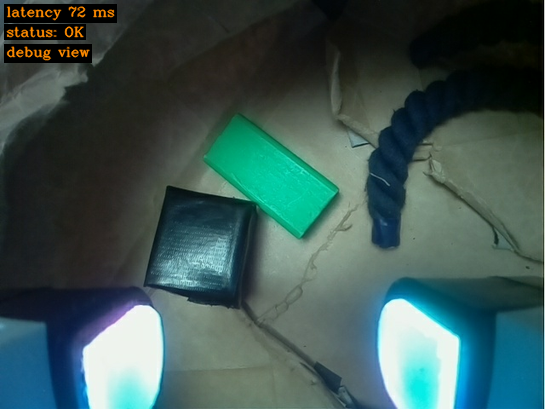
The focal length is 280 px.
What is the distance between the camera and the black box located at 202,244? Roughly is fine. 12 centimetres.
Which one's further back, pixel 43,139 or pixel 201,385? Pixel 201,385.
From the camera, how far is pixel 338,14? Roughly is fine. 14 centimetres.
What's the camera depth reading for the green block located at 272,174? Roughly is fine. 13 centimetres.
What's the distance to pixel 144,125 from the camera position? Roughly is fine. 13 centimetres.
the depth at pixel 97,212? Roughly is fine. 13 centimetres.
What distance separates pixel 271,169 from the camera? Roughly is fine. 13 centimetres.
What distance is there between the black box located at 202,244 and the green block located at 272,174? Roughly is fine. 4 centimetres.
